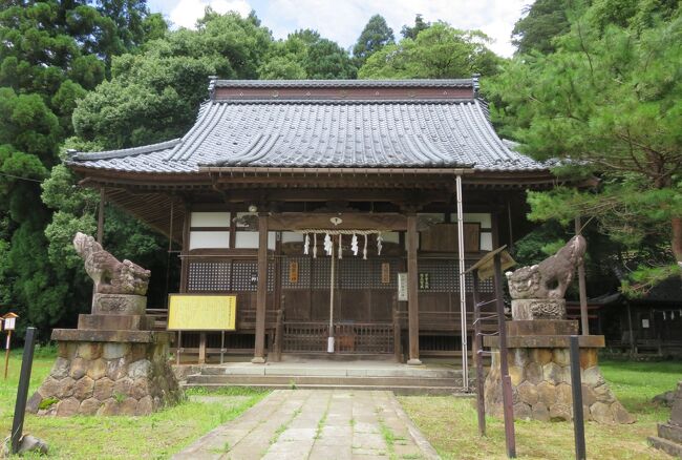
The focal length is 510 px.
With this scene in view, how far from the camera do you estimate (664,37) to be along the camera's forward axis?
21.4 feet

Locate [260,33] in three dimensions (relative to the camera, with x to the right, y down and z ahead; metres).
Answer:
(-4.27, -10.47, 27.38)

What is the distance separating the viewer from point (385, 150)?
12.0m

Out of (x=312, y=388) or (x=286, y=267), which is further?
(x=286, y=267)

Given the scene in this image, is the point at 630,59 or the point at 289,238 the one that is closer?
the point at 630,59

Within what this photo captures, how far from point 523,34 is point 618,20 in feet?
57.6

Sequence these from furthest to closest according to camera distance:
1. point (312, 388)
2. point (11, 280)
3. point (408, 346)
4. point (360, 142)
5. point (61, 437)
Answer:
point (11, 280)
point (360, 142)
point (408, 346)
point (312, 388)
point (61, 437)

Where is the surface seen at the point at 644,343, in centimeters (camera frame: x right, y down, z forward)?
(1341, 503, 2270)

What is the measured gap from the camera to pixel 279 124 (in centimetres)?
1518

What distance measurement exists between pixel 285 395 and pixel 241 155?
5115 mm

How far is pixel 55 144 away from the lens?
21078 millimetres

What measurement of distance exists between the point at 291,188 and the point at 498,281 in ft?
21.3

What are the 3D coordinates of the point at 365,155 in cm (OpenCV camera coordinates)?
(54, -163, 1131)

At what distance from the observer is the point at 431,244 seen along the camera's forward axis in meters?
12.1

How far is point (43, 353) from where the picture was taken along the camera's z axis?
747 inches

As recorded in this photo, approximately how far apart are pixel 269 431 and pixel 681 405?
4.07 meters

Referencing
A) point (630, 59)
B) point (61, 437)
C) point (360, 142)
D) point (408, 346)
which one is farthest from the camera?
point (360, 142)

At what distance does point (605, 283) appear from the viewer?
975 inches

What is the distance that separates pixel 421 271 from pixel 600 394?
5.73 m

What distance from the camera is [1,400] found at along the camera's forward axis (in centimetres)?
764

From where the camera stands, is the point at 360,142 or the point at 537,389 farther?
the point at 360,142

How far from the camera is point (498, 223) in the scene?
43.1 feet

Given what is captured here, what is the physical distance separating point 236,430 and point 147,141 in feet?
57.1
